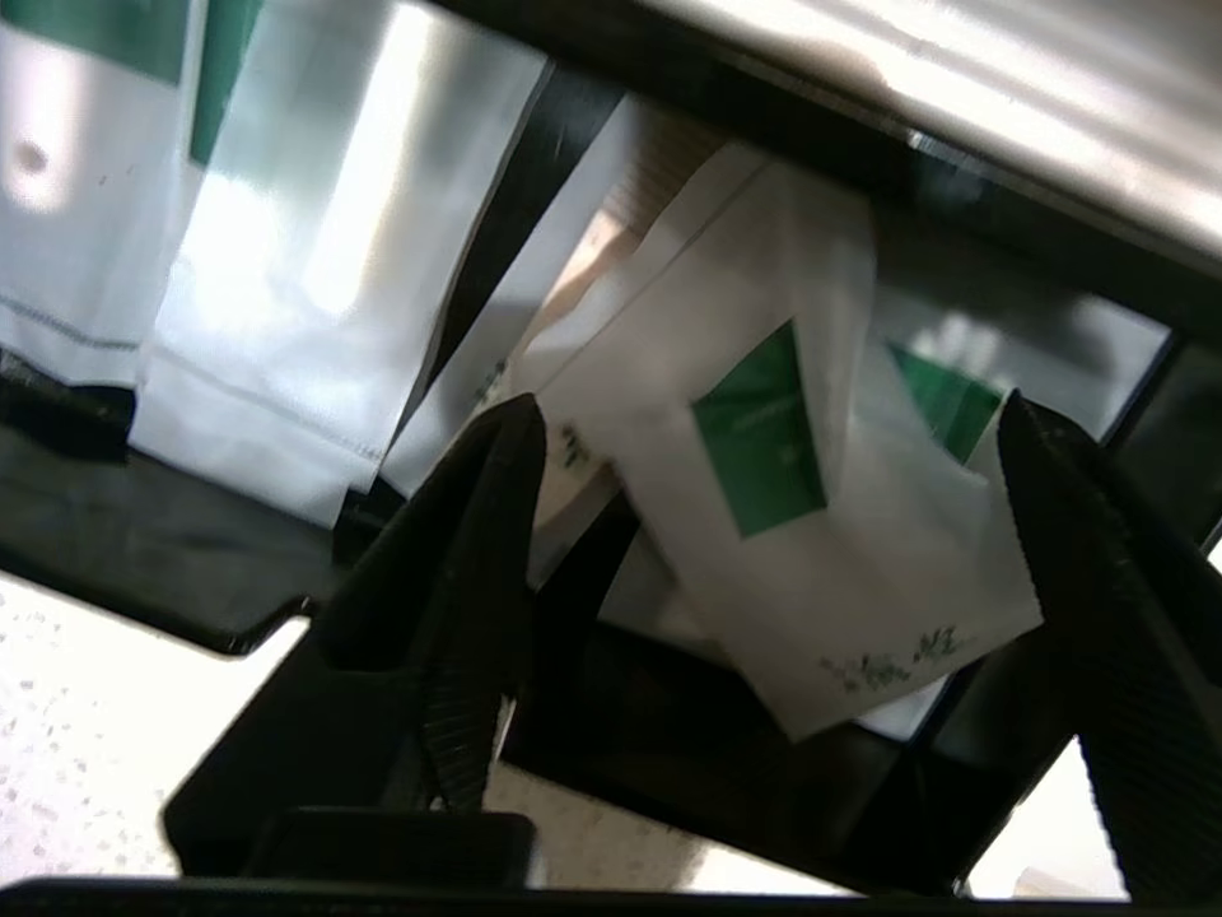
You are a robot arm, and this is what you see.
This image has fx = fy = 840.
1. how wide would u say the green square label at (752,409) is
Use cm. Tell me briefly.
Somewhere near 1.8cm.
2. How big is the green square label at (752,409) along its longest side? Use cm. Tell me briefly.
Looks like 2.9cm.
